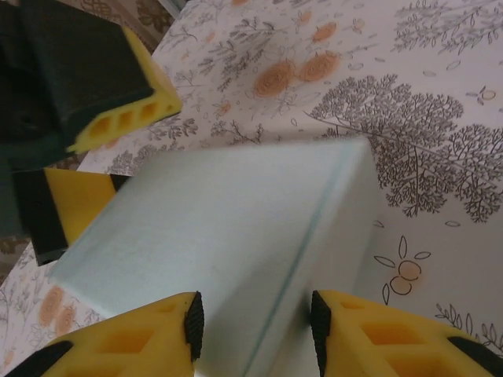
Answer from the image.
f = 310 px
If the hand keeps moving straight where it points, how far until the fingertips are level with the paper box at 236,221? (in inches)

1.5

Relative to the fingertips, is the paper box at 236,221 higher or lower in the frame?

higher

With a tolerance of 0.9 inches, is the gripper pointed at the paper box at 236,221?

yes

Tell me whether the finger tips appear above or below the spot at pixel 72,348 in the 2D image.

above

